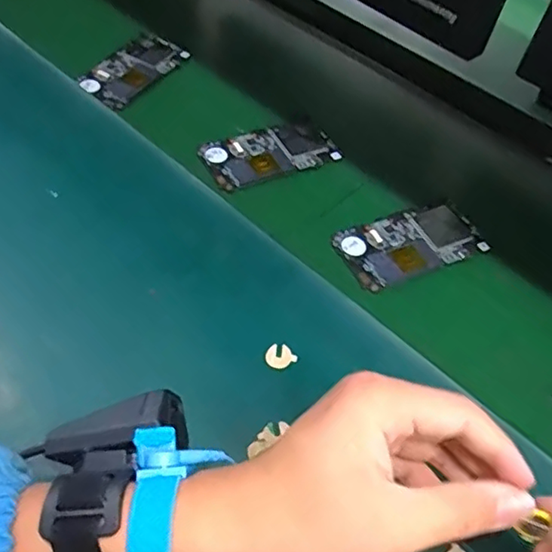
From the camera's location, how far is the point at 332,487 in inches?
9.48

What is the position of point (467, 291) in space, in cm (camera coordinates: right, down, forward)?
(15.2, 1.2, 46.0)

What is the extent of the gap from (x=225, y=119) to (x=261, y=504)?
0.474 meters

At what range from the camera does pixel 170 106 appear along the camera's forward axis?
60.3 cm

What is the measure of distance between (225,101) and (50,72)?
178 millimetres

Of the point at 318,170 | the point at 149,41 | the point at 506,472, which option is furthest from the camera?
the point at 149,41

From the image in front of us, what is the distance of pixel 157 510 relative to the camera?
258 millimetres

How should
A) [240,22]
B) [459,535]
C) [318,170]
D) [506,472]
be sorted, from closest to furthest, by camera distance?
[459,535] < [506,472] < [318,170] < [240,22]

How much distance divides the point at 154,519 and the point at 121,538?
1.5 centimetres

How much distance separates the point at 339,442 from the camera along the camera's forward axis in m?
0.246

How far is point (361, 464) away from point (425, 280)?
9.70 inches

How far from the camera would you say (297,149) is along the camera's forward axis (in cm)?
54.8

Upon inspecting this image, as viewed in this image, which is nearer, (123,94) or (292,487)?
(292,487)

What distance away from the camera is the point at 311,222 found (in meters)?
0.498

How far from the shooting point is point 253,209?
500 millimetres

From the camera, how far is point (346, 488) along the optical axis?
0.239 meters

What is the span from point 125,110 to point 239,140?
0.408 ft

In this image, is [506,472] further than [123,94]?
No

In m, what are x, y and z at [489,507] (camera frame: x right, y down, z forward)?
(0.091, 0.099, 0.248)

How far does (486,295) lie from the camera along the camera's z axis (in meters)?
0.462

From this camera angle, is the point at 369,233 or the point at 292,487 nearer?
the point at 292,487

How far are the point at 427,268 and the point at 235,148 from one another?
210 mm

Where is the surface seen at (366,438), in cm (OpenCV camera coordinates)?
(3.8, 6.9, 24.5)
